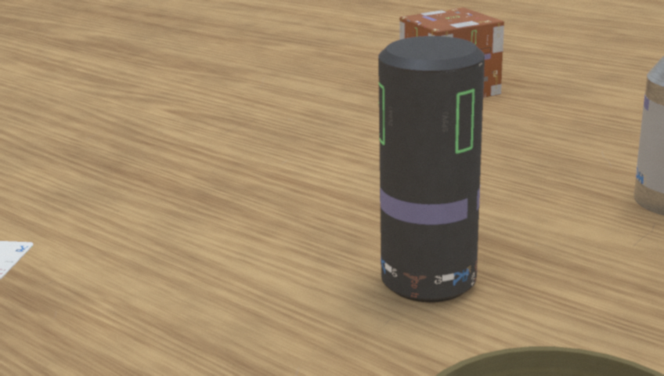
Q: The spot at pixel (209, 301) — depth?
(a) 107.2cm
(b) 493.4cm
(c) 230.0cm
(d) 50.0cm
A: d
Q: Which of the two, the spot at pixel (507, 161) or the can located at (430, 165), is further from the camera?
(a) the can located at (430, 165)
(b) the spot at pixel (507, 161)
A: b
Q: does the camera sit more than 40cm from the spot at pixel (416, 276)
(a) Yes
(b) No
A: a
